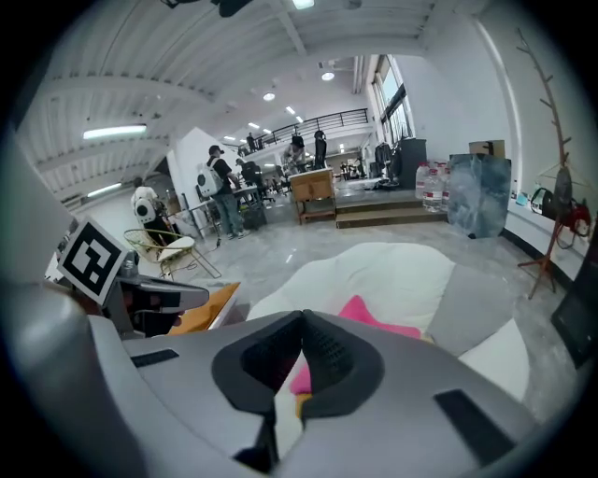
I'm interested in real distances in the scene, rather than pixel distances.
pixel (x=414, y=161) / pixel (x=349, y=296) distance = 8.7 ft.
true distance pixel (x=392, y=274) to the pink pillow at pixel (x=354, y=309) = 0.7 ft.
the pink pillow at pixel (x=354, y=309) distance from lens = 1.4 ft.
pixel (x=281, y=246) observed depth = 5.5 ft.
